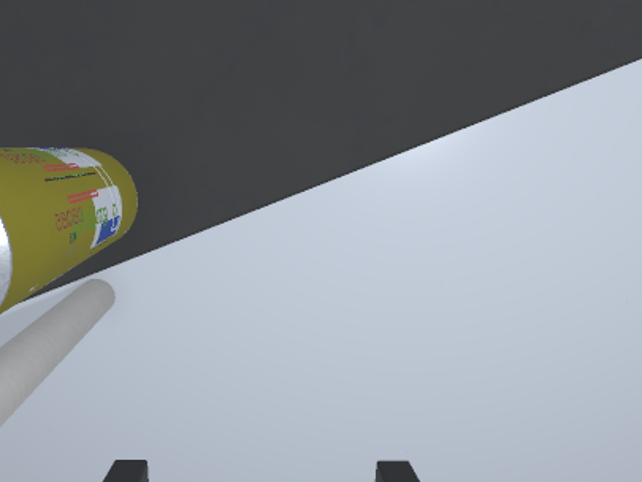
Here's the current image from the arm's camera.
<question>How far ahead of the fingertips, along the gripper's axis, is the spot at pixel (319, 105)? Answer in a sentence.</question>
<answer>The axial distance from the jaws to the spot at pixel (319, 105) is 6 inches.</answer>
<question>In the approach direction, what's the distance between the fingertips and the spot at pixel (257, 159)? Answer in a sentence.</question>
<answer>Depth-wise, along the approach, the spot at pixel (257, 159) lies in front of the fingers by 6 inches.</answer>
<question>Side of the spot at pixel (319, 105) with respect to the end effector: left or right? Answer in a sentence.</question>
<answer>With the gripper as reference, the spot at pixel (319, 105) sits to the right.</answer>
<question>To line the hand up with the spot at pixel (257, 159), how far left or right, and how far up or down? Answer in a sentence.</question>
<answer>Along its own axes, the gripper should go toward the spot at pixel (257, 159) by 0 inches to the left and 3 inches up.</answer>
